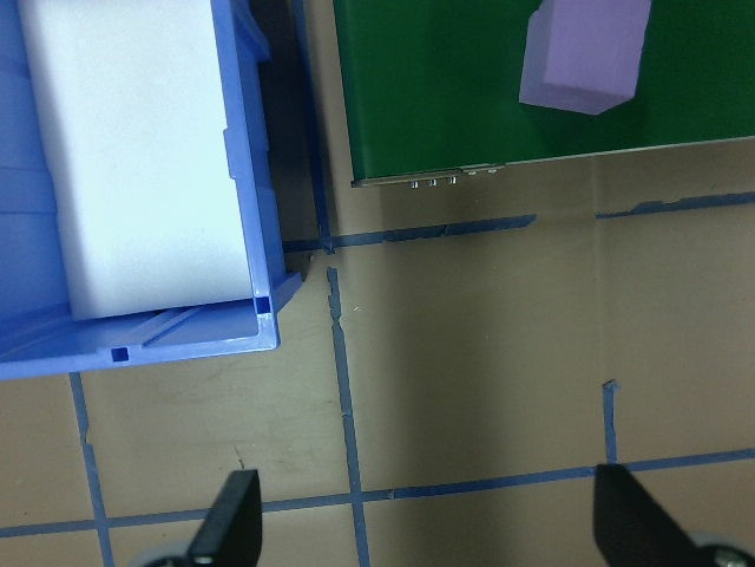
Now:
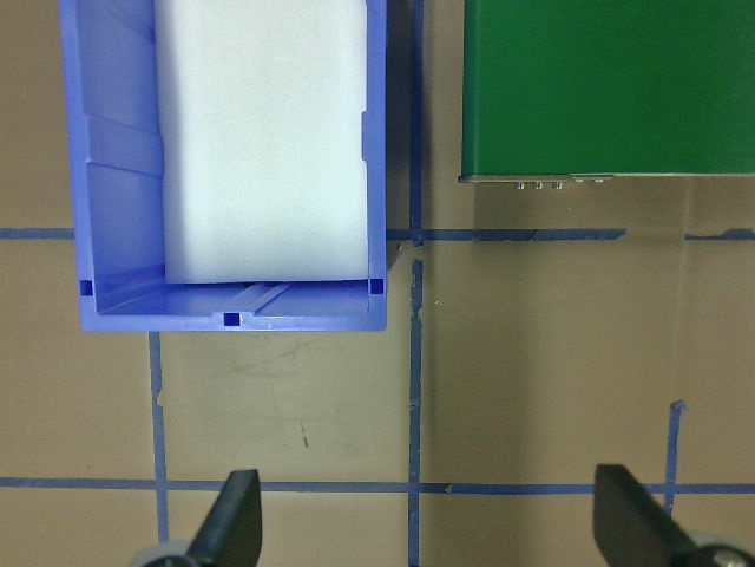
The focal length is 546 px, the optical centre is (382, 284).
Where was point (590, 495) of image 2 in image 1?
[537, 486]
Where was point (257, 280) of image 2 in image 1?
[168, 307]
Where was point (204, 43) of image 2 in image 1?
[81, 73]
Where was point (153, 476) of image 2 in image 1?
[92, 516]
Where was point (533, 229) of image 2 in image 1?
[443, 225]
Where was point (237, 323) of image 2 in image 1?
[126, 357]
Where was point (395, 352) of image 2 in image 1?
[321, 363]
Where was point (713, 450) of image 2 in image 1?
[650, 426]
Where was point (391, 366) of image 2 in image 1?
[318, 378]
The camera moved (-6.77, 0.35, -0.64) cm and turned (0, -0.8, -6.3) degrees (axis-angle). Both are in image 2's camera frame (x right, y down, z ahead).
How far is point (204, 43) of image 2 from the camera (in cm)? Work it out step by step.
In image 1: (81, 73)
Lens distortion: small
Without the rotation = (81, 73) rotated by (0, 0.8, 6.3) degrees = (116, 43)
Shift in x = 116 − 204 = -88 px
Pixels from centre = 116 − 382 = -266 px
Depth = (focal length × move right − pixels from centre × move ahead) / shift = (546 × (-6.77) − (-266) × (-0.64)) / (-88) = (-3696.42 − 170.24) / (-88) = -3866.66 / (-88) = 43.9 cm
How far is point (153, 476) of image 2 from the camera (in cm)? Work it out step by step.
In image 1: (92, 516)
Lens distortion: small
Without the rotation = (92, 516) rotated by (0, 0.8, 6.3) degrees = (78, 482)
Shift in x = 78 − 153 = -75 px
Pixels from centre = 78 − 382 = -304 px
Depth = (focal length × move right − pixels from centre × move ahead) / shift = (546 × (-6.77) − (-304) × (-0.64)) / (-75) = (-3696.42 − 194.56) / (-75) = -3890.98 / (-75) = 51.9 cm
